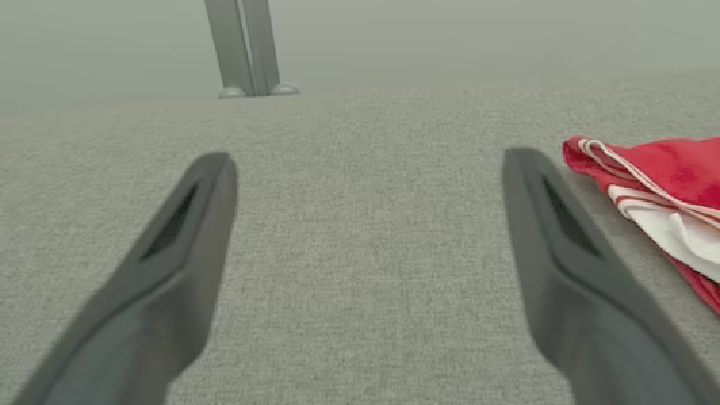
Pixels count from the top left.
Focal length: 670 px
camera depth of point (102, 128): 0.50m
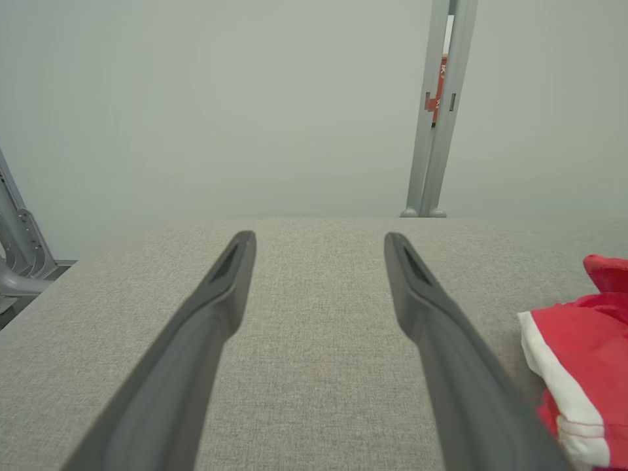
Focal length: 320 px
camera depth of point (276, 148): 0.70m
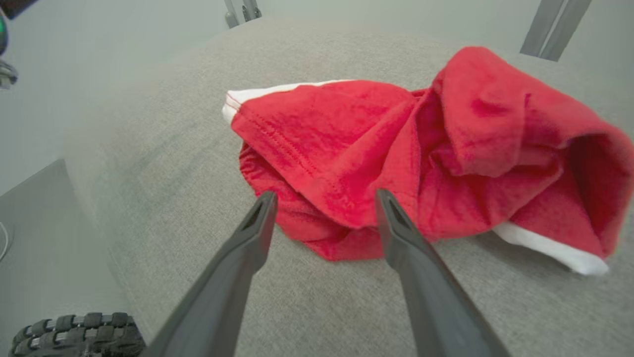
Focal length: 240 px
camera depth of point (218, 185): 0.21m
